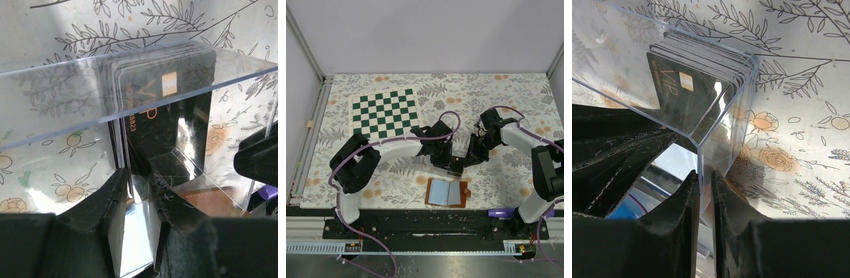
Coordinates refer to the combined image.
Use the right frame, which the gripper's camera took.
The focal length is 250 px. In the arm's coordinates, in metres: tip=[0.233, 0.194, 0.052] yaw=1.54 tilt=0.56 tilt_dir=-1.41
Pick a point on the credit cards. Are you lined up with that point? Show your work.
Credit cards: at (691, 95)
Where the gripper would land: (715, 157)
Gap right in the picture ~ -0.025 m
Gap up in the picture ~ 0.029 m
Picture right, in the arm's axes = (cos(yaw), sin(yaw)) = (cos(1.54), sin(1.54)) = (0.031, 1.000)
Picture up, in the arm's axes = (-sin(yaw), cos(yaw)) = (-1.000, 0.031)
Move = gap right * picture right + gap up * picture up = -0.025 * (0.031, 1.000) + 0.029 * (-1.000, 0.031) = (-0.030, -0.024) m
Goal = tip + move = (0.233, 0.194) + (-0.030, -0.024) = (0.203, 0.170) m
Distance to move = sqrt((-0.030)**2 + (-0.024)**2) = 0.038 m
Lined up (within 0.02 m)? 0.038 >= 0.02, so no
